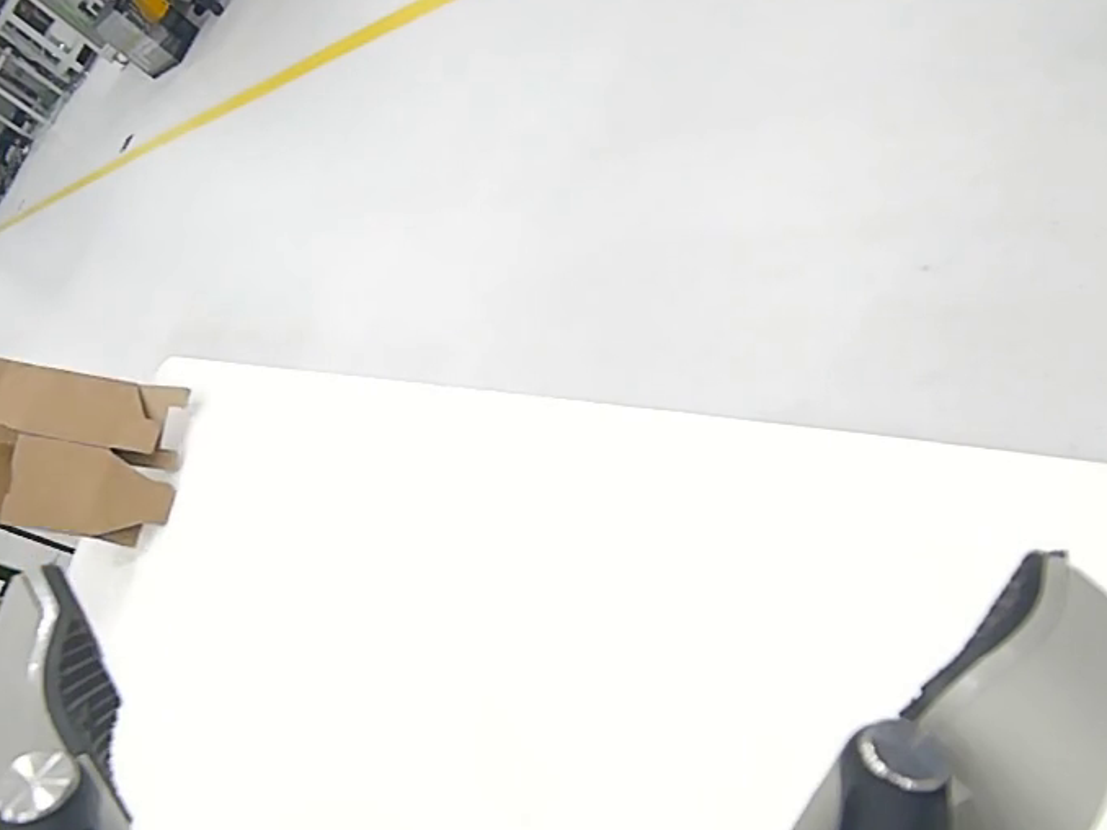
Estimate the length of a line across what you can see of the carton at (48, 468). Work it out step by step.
Actual span ~ 13.9 cm
Edge pixels: (39, 527), (64, 371)
Span in pixels = sqrt((64 - 39)**2 + (527 - 371)**2) = 158 px
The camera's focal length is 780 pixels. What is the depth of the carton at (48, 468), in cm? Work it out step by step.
Depth = focal length * actual span / span in pixels = 780 * 13.9 / 158 = 68.6 cm
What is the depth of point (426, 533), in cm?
46.0
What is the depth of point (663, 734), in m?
0.32
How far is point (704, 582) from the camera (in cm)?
32.9
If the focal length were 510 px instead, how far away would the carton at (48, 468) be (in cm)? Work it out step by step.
Depth = focal length * actual span / span in pixels = 510 * 13.9 / 158 = 44.9 cm
